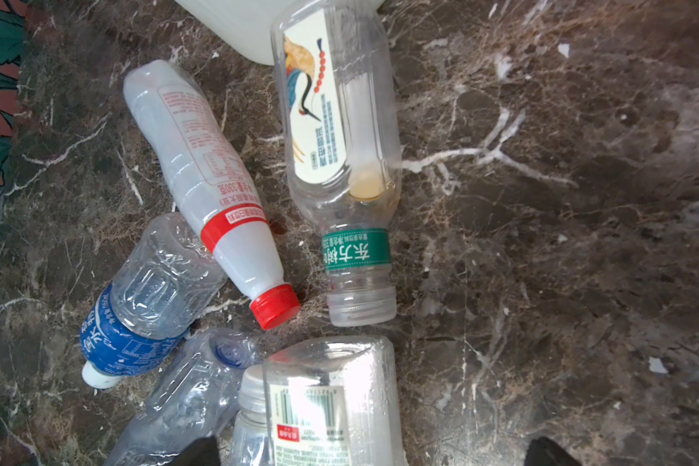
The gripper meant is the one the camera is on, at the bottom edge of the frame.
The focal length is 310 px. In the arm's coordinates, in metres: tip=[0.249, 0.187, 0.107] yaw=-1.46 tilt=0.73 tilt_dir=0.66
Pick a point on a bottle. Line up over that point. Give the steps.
Bottle: pixel (209, 181)
Spot straight below the gripper: (441, 392)
Error right in the picture ≈ -0.139 m
Error up in the picture ≈ 0.124 m
Picture right, in the arm's axes = (cos(yaw), sin(yaw)) = (cos(-1.46), sin(-1.46)) = (0.111, -0.994)
Picture up, in the arm's axes = (-sin(yaw), cos(yaw)) = (0.994, 0.111)
Move = error right * picture right + error up * picture up = -0.139 * (0.111, -0.994) + 0.124 * (0.994, 0.111) = (0.108, 0.152) m
Goal = tip + move = (0.249, 0.187) + (0.108, 0.152) = (0.357, 0.339) m
Distance to move = sqrt(0.108^2 + 0.152^2) = 0.186 m
Lined up before the move (within 0.02 m)? 0.186 >= 0.02, so no
